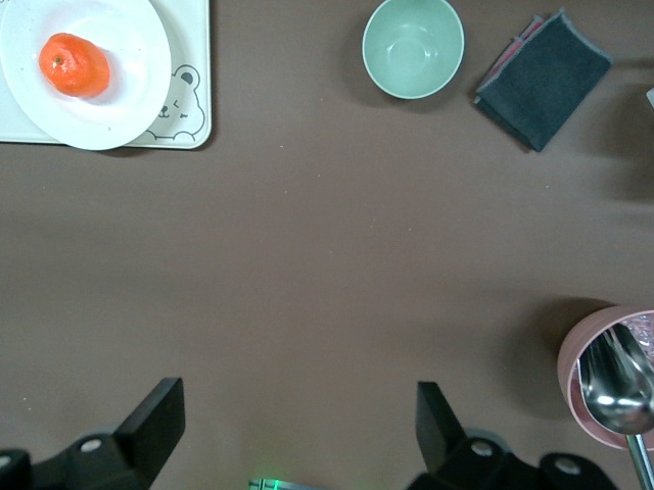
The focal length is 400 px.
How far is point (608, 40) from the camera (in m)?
0.504
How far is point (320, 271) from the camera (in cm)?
58.7
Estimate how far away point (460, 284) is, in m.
0.580
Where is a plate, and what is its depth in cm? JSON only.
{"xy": [128, 86], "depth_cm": 54.6}
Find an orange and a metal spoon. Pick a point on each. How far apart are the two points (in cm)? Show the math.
Orange: at (75, 66), depth ≈ 48.6 cm
Metal spoon: at (615, 377), depth ≈ 52.9 cm
Difference across the image ≈ 80.8 cm
Depth difference = 52.9 − 48.6 = 4.3 cm
Total distance = √(difference across the image² + depth difference²) = √(80.8² + 4.3²) = 80.9 cm
